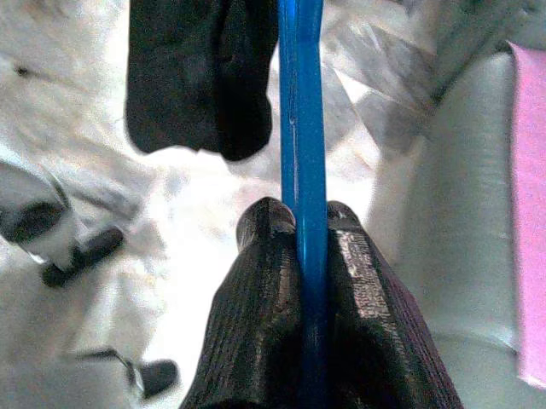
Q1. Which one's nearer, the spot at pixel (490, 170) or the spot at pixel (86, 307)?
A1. the spot at pixel (490, 170)

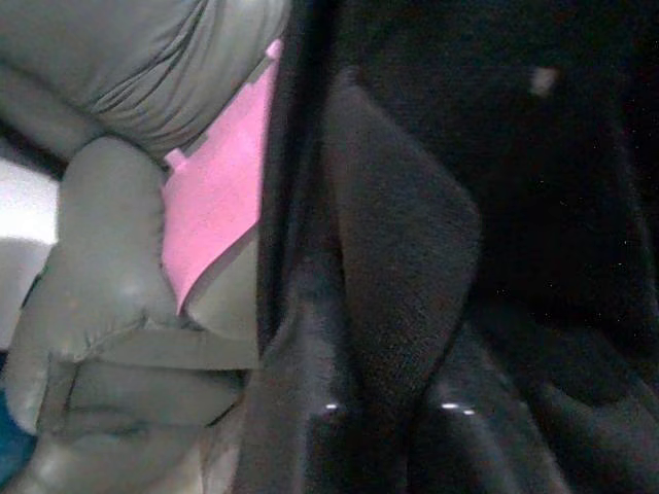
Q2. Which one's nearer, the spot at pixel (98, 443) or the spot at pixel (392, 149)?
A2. the spot at pixel (392, 149)

